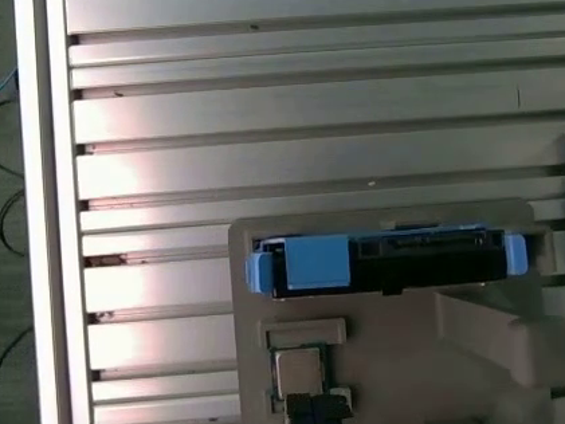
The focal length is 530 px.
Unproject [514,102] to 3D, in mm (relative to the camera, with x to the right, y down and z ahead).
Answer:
(170, -80, 389)

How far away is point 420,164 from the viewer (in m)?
0.39

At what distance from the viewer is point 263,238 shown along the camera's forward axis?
0.37 m

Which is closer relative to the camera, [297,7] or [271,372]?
[271,372]

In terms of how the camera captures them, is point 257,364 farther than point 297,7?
No

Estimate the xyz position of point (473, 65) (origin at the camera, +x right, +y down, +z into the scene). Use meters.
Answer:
(0.140, -0.108, 0.392)

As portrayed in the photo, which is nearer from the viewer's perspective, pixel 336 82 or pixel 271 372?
pixel 271 372

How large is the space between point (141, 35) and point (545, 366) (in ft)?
1.09

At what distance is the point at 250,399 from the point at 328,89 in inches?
8.87

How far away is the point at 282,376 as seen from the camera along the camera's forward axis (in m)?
0.35

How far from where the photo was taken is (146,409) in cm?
37.1

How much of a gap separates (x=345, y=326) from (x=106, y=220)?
18.3 centimetres

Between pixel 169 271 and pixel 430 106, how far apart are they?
0.22 metres

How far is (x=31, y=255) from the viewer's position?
37.3cm

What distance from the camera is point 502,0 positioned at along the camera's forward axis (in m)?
0.39

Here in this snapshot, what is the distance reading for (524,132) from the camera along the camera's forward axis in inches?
15.29

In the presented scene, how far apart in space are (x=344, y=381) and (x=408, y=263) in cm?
17.3

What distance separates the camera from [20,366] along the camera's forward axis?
118.7 cm

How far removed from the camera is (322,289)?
0.22 metres

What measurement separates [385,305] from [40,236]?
247 millimetres

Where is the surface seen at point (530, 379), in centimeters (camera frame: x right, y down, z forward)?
(11.0, 7.4, 23.5)
